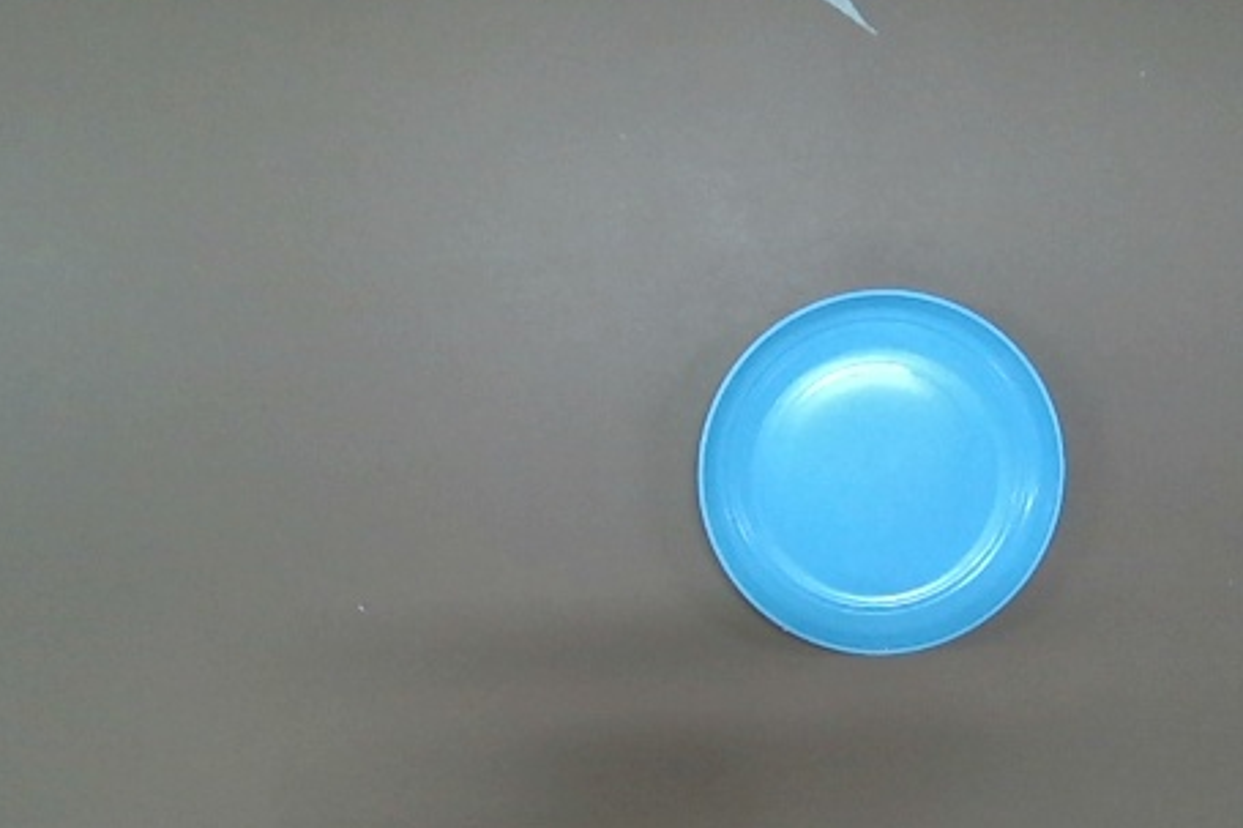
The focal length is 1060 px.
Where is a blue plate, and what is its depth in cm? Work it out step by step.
Pixel: (881, 471)
Endpoints: (700, 471), (1064, 471)
Size in pixels = 1064 − 700 = 364 px
Physical size ≈ 19.6 cm
Depth = focal length × physical size ÷ size in pixels = 1060 × 19.6 ÷ 364 = 57.1 cm
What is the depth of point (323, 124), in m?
0.575
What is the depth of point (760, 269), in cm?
58.3
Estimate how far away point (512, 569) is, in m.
0.600
